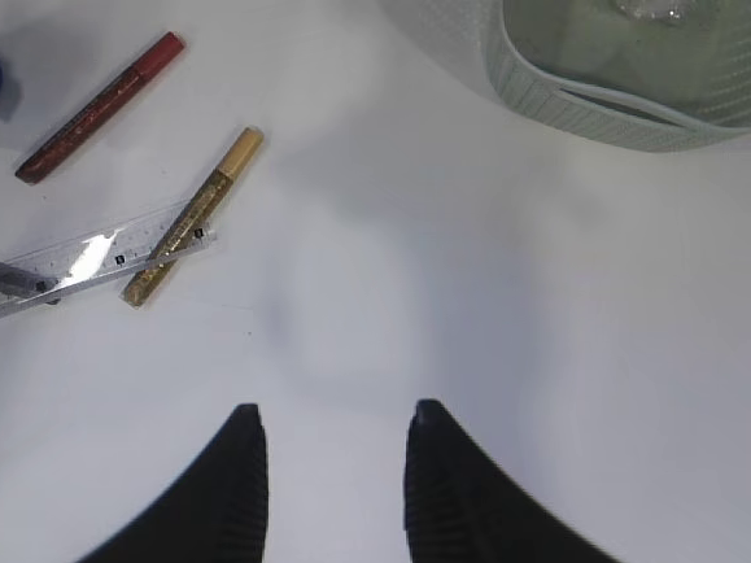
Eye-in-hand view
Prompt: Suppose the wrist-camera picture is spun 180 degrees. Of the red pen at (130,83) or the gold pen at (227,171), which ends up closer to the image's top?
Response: The gold pen.

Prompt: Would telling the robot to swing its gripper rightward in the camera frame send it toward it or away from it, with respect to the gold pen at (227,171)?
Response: Away from it.

